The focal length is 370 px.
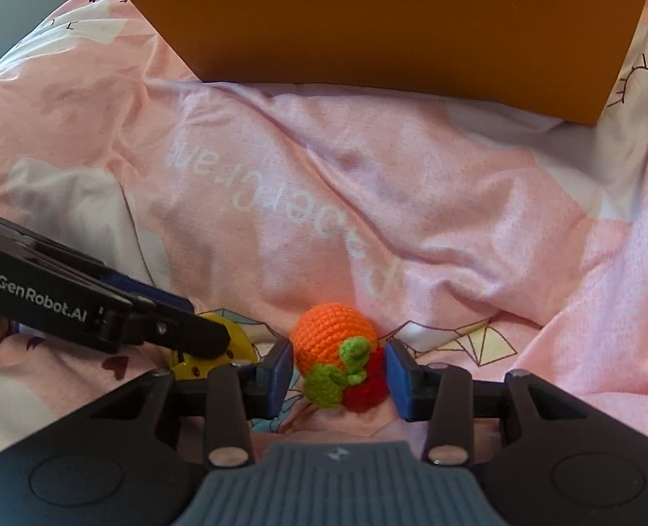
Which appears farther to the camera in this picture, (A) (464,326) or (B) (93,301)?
(A) (464,326)

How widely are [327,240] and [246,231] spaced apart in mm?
47

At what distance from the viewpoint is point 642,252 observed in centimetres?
10.8

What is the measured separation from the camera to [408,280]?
174 mm

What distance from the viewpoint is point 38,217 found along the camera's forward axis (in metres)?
0.193

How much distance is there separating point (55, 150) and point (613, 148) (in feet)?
1.238

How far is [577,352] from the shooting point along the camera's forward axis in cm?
13.8

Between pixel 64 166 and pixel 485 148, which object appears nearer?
pixel 485 148

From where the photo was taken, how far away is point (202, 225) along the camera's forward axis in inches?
8.07

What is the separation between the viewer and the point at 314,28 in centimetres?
17.8

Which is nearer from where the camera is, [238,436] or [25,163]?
[238,436]

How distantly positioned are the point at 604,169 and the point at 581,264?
0.061 meters

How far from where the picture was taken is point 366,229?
0.184 meters

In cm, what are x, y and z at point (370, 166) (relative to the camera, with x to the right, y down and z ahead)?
(2.3, -4.9, 18.3)

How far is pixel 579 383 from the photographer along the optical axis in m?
0.131

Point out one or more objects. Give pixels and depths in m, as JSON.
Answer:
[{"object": "orange cardboard box", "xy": [395, 8], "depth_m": 0.148}, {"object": "crocheted orange-and-red fruit toy", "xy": [338, 355], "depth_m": 0.136}]

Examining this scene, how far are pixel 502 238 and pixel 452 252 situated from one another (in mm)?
25

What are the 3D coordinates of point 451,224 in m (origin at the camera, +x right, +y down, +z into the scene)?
(0.060, -0.018, 0.169)
